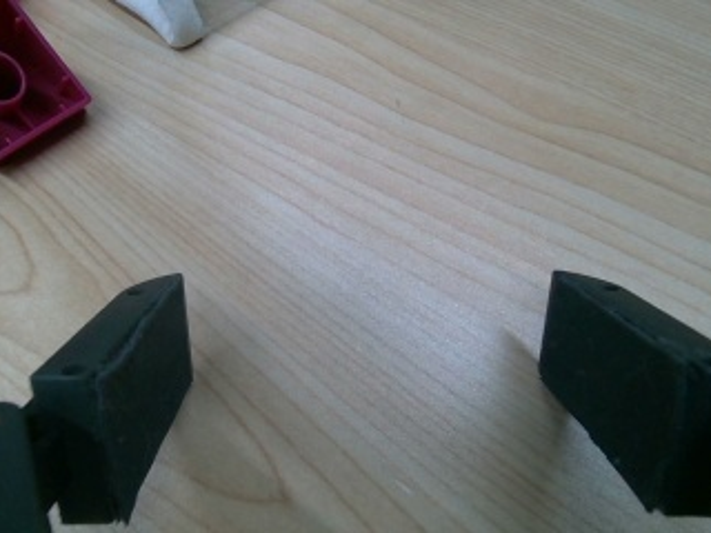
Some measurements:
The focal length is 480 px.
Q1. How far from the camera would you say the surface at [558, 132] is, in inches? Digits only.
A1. 6

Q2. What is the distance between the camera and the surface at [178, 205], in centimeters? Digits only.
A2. 12

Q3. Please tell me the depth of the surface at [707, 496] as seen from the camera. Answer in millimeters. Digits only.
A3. 65

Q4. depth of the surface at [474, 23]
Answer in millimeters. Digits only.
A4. 164

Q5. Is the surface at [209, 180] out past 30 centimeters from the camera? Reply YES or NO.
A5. NO

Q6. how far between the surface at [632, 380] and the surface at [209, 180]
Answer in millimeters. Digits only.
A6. 103

